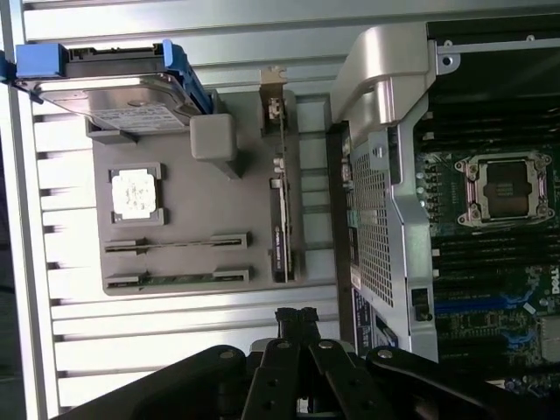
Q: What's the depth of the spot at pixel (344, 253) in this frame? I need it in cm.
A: Roughly 36 cm.
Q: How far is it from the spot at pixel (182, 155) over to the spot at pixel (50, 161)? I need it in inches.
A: About 6 in apart.
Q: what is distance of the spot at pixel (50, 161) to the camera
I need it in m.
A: The spot at pixel (50, 161) sits about 0.37 m away.
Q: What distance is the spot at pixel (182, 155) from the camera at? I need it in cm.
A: Roughly 36 cm from the viewpoint.
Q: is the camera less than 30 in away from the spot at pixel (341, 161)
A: yep
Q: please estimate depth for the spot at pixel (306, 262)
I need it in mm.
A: Depth: 373 mm.
